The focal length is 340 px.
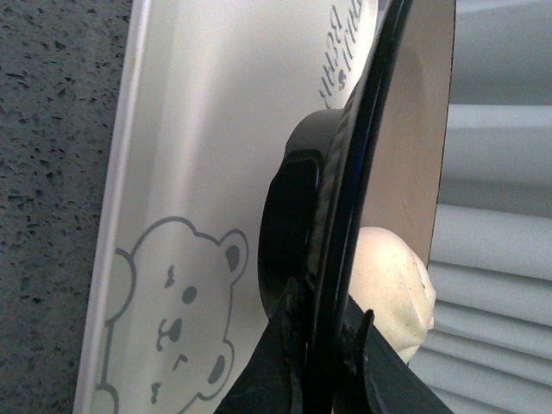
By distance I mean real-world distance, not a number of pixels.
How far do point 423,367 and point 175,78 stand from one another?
0.356 metres

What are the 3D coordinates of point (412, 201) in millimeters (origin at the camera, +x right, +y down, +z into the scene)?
(88, -6, 222)

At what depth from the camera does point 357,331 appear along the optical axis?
0.075m

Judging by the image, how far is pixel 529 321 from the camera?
12.12 inches

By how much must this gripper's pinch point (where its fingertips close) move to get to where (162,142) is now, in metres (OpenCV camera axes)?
(-0.055, -0.051, 0.043)

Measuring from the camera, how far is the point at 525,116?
0.315 meters

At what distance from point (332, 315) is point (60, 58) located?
11.7 cm

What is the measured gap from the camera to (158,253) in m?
0.149

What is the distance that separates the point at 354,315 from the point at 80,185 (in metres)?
0.104

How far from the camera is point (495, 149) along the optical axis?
0.335m

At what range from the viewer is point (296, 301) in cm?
8.5

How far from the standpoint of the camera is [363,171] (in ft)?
0.210

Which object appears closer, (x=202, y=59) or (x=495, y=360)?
(x=202, y=59)

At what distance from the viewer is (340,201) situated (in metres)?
0.065

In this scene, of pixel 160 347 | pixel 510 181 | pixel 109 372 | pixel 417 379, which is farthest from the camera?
pixel 510 181

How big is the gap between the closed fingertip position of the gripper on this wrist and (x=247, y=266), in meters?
0.114

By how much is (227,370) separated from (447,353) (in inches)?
9.63

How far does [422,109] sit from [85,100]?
0.165 meters

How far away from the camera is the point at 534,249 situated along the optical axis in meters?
0.306

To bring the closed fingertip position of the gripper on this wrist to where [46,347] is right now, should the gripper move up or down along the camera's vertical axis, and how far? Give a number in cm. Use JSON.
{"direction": "down", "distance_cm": 2.5}

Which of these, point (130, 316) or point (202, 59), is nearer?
point (130, 316)

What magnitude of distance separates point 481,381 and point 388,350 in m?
0.336

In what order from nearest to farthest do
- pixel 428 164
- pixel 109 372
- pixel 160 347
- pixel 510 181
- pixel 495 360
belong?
pixel 109 372 < pixel 160 347 < pixel 428 164 < pixel 495 360 < pixel 510 181

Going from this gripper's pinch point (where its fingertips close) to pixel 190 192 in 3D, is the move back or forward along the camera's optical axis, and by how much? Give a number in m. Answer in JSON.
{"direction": "forward", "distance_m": 0.061}

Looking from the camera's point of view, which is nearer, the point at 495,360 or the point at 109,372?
the point at 109,372

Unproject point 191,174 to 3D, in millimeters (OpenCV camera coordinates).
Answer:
(-40, -17, 161)

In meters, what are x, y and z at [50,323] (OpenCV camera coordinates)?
(-0.078, 0.039, 0.118)
